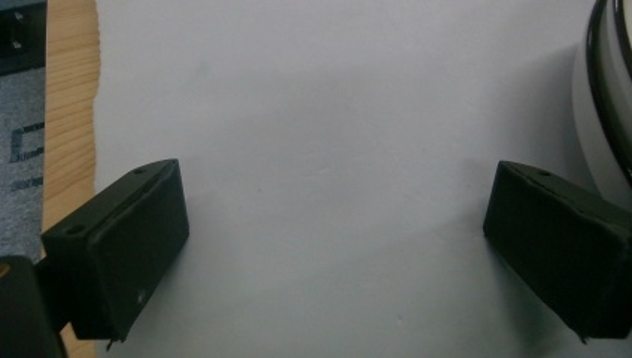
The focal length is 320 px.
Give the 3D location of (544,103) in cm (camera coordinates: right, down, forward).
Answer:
(9.0, -3.0, 12.7)

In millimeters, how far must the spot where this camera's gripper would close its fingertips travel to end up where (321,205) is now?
11

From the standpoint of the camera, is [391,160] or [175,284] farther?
[391,160]

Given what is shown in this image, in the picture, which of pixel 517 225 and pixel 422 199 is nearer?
pixel 517 225

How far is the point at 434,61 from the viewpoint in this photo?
0.136 metres

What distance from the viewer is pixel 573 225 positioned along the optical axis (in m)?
0.065

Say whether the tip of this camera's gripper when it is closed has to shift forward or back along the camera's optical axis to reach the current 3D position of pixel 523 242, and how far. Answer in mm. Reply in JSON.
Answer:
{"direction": "back", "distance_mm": 33}

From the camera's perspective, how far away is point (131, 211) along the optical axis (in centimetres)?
7.0

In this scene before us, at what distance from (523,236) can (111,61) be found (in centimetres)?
16.6

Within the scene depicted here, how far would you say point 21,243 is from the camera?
33.79 inches

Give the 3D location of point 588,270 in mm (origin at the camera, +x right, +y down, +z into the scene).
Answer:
(53, 18, 62)

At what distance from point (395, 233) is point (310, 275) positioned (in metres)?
0.031

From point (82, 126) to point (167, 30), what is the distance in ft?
0.187

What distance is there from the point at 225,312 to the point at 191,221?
3.0 cm

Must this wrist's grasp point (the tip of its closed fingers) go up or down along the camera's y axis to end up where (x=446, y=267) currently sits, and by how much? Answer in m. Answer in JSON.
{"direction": "down", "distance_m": 0.026}

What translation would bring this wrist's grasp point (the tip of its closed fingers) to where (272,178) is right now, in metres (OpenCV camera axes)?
(-0.026, -0.002, 0.005)

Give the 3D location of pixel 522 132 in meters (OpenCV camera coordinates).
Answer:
(0.078, -0.018, 0.122)

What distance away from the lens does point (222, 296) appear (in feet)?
0.331

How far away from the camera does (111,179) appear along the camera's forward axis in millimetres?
112

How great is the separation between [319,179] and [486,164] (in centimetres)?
6.0

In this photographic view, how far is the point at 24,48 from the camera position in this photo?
114.5 centimetres

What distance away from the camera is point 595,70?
0.076 metres

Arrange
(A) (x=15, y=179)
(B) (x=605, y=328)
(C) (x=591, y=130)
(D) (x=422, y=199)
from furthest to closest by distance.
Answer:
(A) (x=15, y=179) → (D) (x=422, y=199) → (C) (x=591, y=130) → (B) (x=605, y=328)

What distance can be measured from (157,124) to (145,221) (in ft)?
0.214

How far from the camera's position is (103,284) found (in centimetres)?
6.2

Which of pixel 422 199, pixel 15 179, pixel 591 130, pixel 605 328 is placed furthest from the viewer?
pixel 15 179
